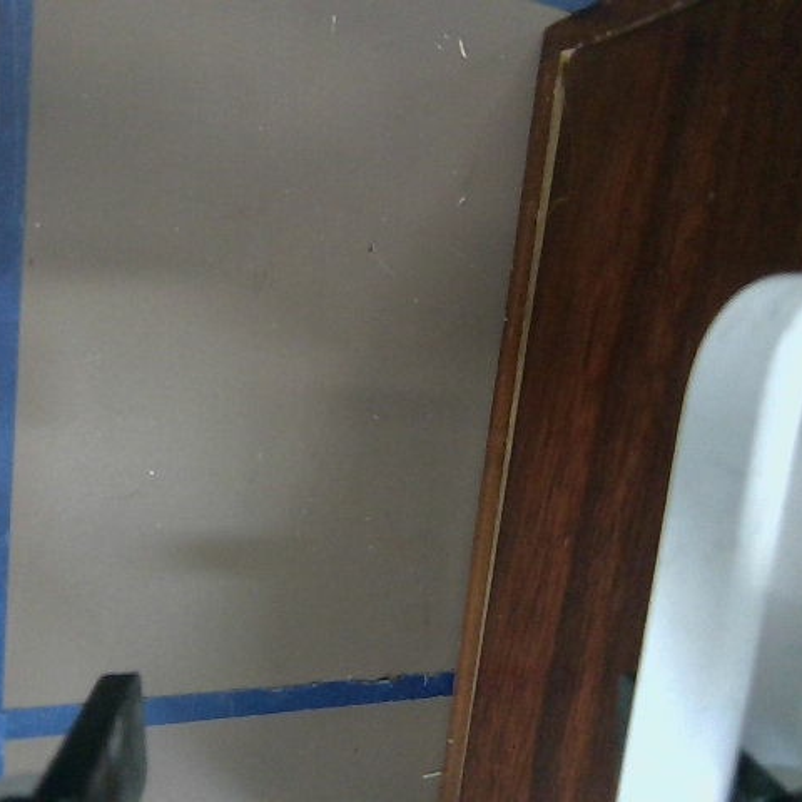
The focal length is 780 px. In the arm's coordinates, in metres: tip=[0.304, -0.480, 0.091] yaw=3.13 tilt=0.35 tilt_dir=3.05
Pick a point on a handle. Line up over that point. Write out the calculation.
Handle: pixel (732, 503)
Spot straight below the gripper: (252, 546)
Gap right in the image ≈ 0.042 m
Gap up in the image ≈ 0.045 m
Image right, in the arm's axes = (cos(yaw), sin(yaw)) = (cos(3.13), sin(3.13)) = (-1.000, 0.012)
Image up, in the arm's axes = (-sin(yaw), cos(yaw)) = (-0.012, -1.000)
Move = gap right × image right + gap up × image up = 0.042 × (-1.000, 0.012) + 0.045 × (-0.012, -1.000) = (-0.043, -0.044) m
Goal = tip + move = (0.304, -0.480) + (-0.043, -0.044) = (0.261, -0.524) m
Length of the move = √((-0.043)² + (-0.044)²) = 0.062 m
Lined up before moving (within 0.02 m)? 0.062 ≥ 0.02, so no
